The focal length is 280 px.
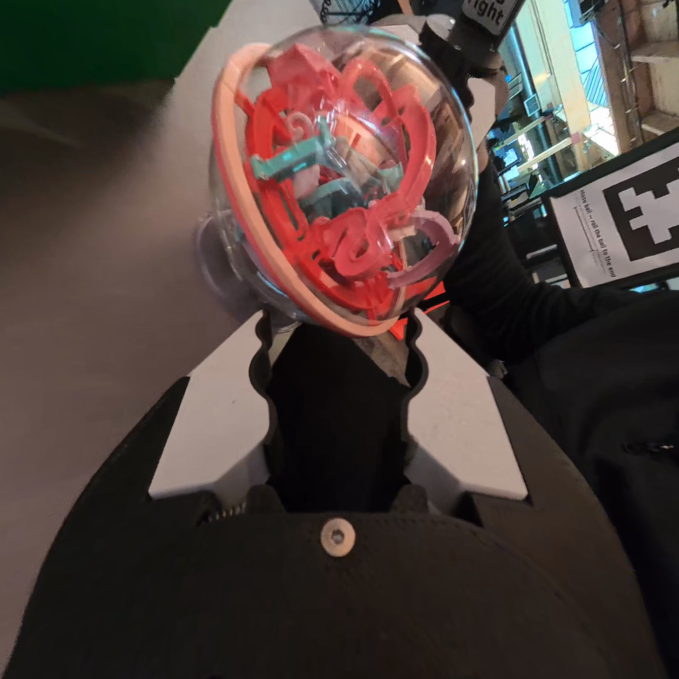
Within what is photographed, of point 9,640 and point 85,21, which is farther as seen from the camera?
point 85,21

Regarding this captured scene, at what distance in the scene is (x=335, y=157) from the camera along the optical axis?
0.114 meters

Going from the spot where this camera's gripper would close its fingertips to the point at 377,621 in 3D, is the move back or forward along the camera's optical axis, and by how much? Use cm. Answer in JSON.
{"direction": "back", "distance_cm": 11.1}

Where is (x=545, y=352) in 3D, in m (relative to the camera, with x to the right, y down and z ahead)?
(0.244, 0.016, 0.338)

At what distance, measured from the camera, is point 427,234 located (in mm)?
131

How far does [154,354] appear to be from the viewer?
0.161 m

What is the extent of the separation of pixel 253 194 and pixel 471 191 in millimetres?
106

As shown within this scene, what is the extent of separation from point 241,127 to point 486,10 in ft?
0.901

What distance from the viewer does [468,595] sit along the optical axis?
0.043 metres

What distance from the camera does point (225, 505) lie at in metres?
0.064

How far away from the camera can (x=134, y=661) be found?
1.46 inches

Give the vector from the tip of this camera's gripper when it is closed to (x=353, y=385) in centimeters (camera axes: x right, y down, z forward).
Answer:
(1.5, 6.5, 15.4)

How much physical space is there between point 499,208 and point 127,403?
0.435m

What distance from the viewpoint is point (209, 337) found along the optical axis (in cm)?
18.8

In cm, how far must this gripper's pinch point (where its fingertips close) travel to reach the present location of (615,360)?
29.8

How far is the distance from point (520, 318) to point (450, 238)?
1.120ft

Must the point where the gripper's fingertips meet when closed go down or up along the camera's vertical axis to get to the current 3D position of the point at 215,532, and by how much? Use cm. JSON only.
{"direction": "down", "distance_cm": 4.9}

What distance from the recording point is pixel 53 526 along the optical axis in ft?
0.380

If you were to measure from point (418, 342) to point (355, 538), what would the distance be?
7.0cm

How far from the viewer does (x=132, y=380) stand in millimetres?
150

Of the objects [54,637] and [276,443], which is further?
[276,443]

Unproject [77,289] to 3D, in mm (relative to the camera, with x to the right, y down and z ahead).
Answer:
(-132, -25, 144)

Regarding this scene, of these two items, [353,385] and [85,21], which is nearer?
[85,21]

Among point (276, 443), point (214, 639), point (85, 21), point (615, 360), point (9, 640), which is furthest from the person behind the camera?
point (615, 360)

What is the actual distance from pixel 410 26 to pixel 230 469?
1.095ft

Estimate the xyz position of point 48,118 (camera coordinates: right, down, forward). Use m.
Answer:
(-0.159, -0.121, 0.156)

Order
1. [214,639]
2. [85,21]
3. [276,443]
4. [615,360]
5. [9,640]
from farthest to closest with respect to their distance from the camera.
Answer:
[615,360] > [85,21] > [9,640] > [276,443] > [214,639]
